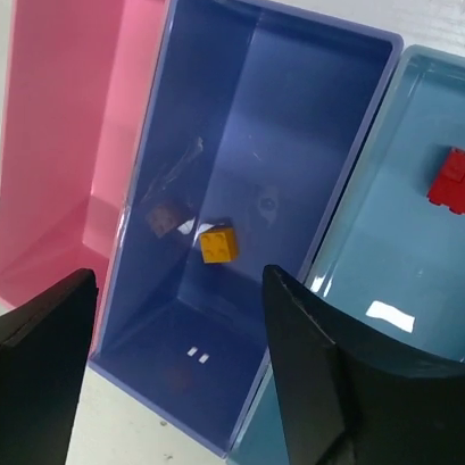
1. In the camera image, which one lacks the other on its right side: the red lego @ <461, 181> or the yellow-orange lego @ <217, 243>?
the red lego
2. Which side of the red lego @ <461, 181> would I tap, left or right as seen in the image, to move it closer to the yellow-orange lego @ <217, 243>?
right
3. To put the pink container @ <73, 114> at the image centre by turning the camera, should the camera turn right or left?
left
